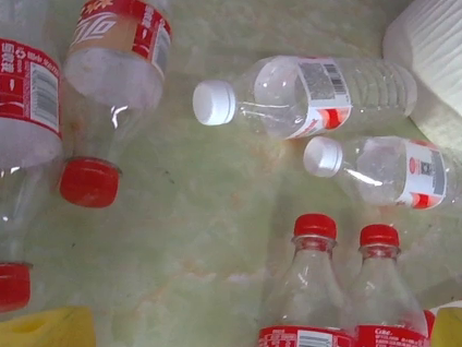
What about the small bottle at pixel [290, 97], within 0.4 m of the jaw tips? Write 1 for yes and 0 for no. 1
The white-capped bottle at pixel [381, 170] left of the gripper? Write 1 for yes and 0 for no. 0
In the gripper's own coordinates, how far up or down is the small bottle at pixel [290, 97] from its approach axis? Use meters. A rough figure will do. Down 0.04 m.
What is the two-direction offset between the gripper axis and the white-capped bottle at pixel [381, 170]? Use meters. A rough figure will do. Right 0.10 m, down 0.10 m.
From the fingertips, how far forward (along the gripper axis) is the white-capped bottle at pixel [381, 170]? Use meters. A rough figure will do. 0.24 m.
